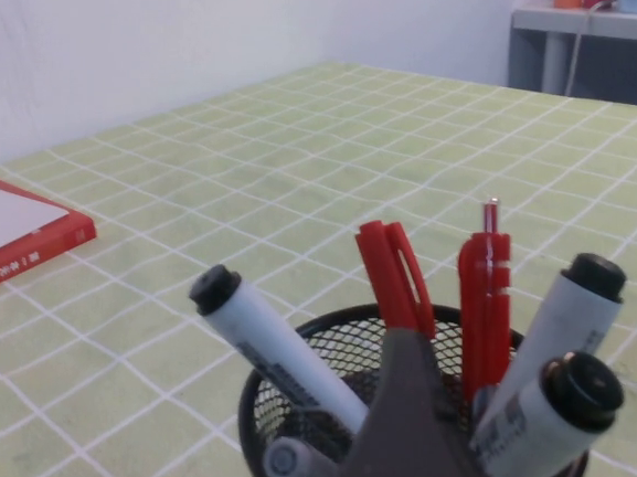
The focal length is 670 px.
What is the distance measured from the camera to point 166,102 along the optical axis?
764mm

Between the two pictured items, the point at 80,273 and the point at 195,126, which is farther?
the point at 195,126

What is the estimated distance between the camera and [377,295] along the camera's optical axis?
0.21 m

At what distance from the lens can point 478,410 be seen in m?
0.19

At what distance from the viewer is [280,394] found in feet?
0.62

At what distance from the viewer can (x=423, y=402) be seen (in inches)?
3.32

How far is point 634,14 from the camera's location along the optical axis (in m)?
1.18

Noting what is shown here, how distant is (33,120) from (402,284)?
1.849ft

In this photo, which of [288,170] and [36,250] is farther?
[288,170]

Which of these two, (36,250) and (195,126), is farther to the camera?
(195,126)

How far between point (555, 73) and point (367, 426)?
53.31 inches

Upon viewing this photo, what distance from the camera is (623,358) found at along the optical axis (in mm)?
338

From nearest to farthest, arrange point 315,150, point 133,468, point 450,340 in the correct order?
1. point 450,340
2. point 133,468
3. point 315,150

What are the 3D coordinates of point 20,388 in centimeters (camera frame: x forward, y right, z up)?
(34.4, -15.3, -7.7)

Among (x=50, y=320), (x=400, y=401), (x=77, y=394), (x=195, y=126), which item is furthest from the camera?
(x=195, y=126)

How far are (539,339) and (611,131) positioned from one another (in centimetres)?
51.1

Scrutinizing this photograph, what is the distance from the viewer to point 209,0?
2.522 feet

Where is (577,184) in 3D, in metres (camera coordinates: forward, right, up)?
(0.522, 0.200, 0.041)

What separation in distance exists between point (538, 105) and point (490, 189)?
0.22m

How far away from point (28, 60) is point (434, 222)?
42.5 cm

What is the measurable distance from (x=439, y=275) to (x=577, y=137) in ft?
0.91

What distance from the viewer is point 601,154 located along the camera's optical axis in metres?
0.57

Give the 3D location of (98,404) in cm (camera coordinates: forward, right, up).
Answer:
(32.9, -10.8, -8.2)
